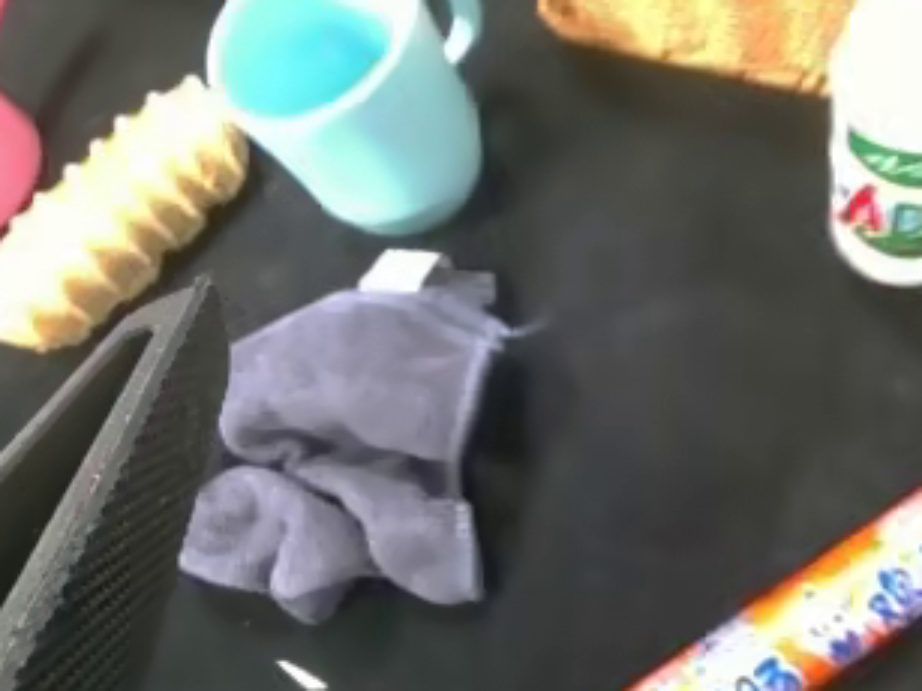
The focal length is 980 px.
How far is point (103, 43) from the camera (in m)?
0.509
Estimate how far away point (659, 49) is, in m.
0.385
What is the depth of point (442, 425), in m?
0.327
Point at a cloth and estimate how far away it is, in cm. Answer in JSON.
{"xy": [337, 509], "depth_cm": 33.5}
